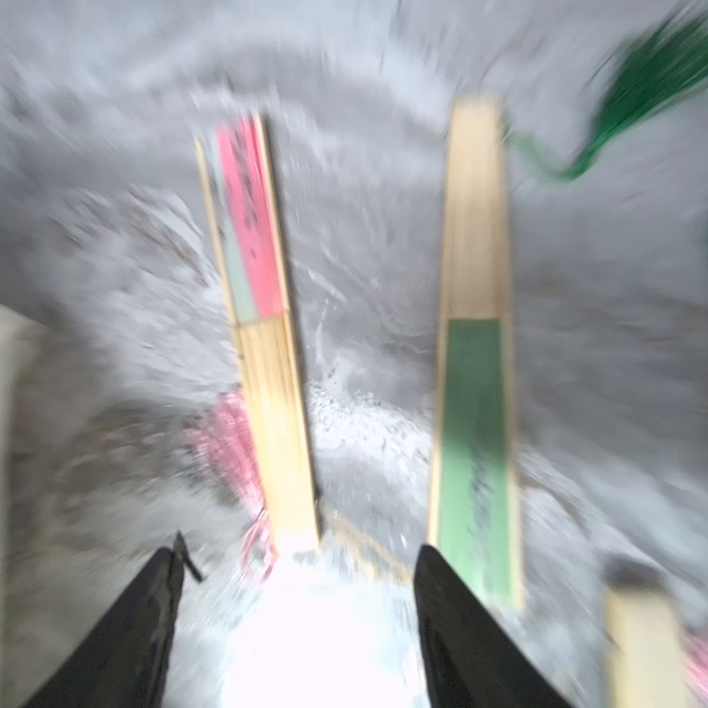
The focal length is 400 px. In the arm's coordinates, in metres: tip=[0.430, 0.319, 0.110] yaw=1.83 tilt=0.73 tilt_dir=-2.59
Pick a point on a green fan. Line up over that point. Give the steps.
Green fan: at (475, 428)
Where the gripper would land: (352, 516)
Error right in the image ~ 0.055 m
Error up in the image ~ 0.037 m
Image right, in the arm's axes = (cos(yaw), sin(yaw)) = (cos(1.83), sin(1.83)) = (-0.256, 0.967)
Image up, in the arm's axes = (-sin(yaw), cos(yaw)) = (-0.967, -0.256)
Move = error right * image right + error up * image up = 0.055 * (-0.256, 0.967) + 0.037 * (-0.967, -0.256) = (-0.050, 0.044) m
Goal = tip + move = (0.430, 0.319) + (-0.050, 0.044) = (0.380, 0.363) m
Distance to move = sqrt((-0.050)**2 + 0.044**2) = 0.067 m
Lined up to begin with (within 0.02 m)? 0.067 >= 0.02, so no
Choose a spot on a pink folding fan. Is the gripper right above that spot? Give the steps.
Pink folding fan: at (260, 344)
Where the gripper would land: (352, 516)
Error right in the image ~ -0.045 m
Error up in the image ~ 0.077 m
Image right, in the arm's axes = (cos(yaw), sin(yaw)) = (cos(1.83), sin(1.83)) = (-0.256, 0.967)
Image up, in the arm's axes = (-sin(yaw), cos(yaw)) = (-0.967, -0.256)
Move = error right * image right + error up * image up = -0.045 * (-0.256, 0.967) + 0.077 * (-0.967, -0.256) = (-0.063, -0.063) m
Goal = tip + move = (0.430, 0.319) + (-0.063, -0.063) = (0.367, 0.256) m
Distance to move = sqrt((-0.063)**2 + (-0.063)**2) = 0.089 m
Lined up (within 0.02 m)? 0.089 >= 0.02, so no
